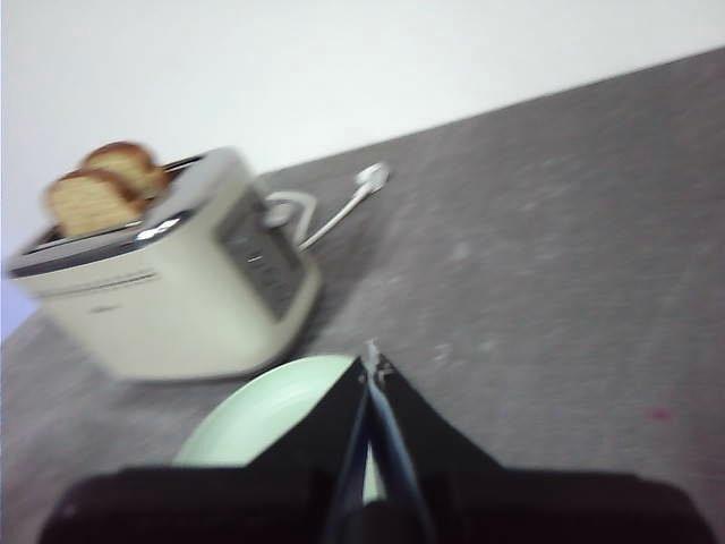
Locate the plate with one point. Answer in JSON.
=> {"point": [267, 421]}
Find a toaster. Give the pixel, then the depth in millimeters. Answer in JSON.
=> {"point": [169, 296], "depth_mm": 417}
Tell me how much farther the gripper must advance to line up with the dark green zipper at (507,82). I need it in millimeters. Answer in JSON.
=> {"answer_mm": null}
